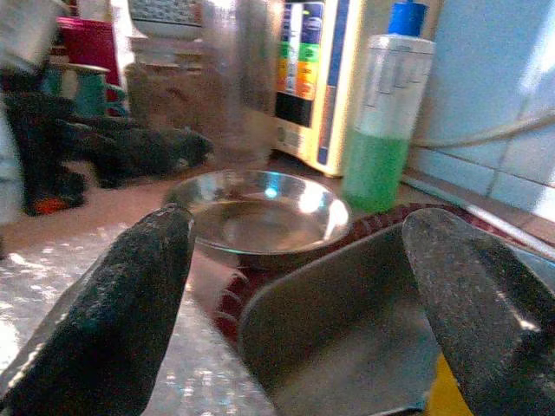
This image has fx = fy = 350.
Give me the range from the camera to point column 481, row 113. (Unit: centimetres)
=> 44 cm
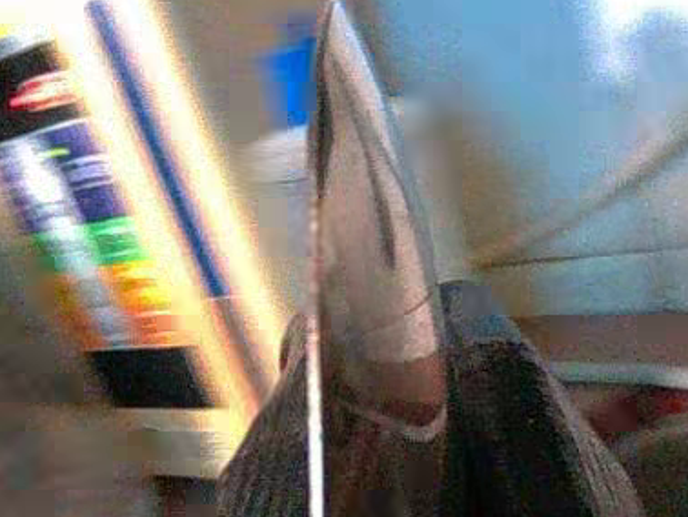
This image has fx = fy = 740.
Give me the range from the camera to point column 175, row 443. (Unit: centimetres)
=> 34 cm
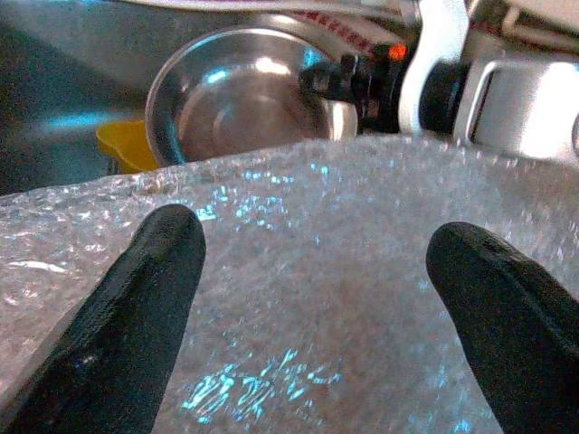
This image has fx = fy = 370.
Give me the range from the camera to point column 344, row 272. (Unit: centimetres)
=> 14 cm
